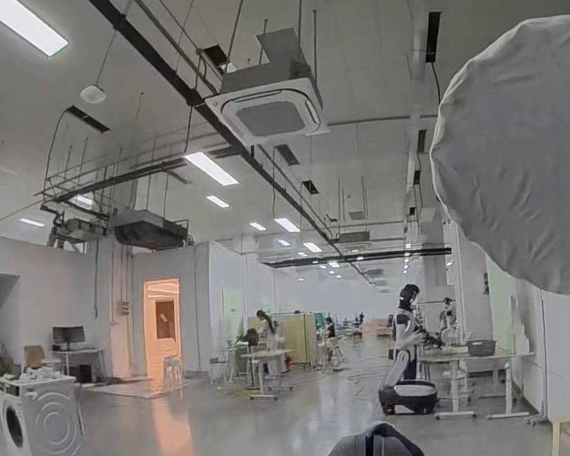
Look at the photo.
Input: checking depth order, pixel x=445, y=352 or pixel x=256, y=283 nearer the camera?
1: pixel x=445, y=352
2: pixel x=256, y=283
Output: 1
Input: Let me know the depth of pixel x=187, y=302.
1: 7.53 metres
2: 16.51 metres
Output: 1
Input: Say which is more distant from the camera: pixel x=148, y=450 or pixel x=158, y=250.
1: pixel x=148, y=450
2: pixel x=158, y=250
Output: 2
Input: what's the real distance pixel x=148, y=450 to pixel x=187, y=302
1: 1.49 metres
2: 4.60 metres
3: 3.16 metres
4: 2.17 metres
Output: 2
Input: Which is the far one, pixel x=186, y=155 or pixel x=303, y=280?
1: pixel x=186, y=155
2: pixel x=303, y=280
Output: 2
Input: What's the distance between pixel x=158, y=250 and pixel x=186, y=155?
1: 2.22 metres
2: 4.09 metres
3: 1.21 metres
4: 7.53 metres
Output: 2
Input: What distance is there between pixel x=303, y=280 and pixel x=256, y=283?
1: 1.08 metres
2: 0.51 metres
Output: 1
